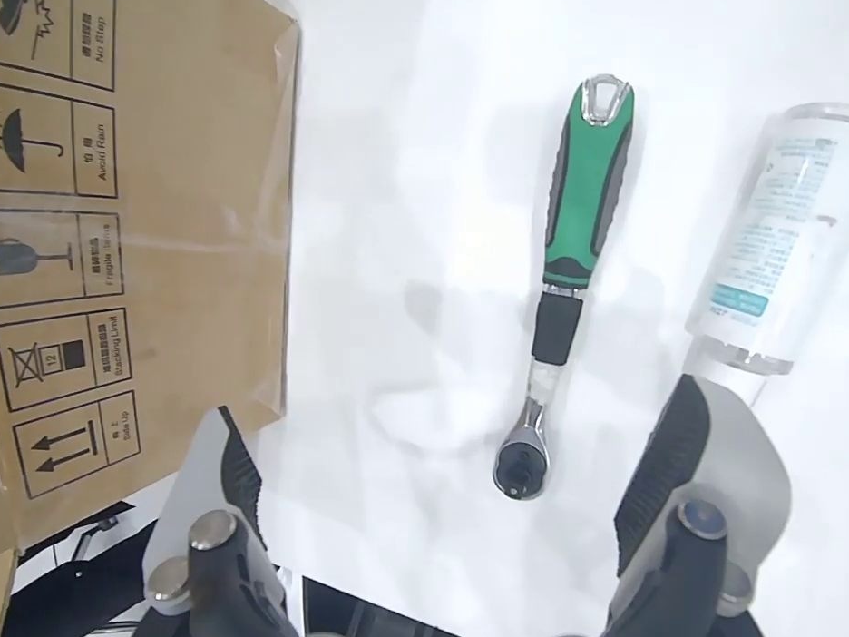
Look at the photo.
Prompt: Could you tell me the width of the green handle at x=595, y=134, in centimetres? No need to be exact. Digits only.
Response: 3

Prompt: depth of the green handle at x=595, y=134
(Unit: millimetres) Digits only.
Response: 181

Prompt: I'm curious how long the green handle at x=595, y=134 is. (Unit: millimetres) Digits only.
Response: 90

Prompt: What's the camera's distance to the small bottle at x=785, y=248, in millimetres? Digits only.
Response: 159

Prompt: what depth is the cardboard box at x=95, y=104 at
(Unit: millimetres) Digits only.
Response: 159

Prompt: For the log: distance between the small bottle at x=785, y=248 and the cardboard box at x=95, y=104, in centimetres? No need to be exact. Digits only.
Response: 27

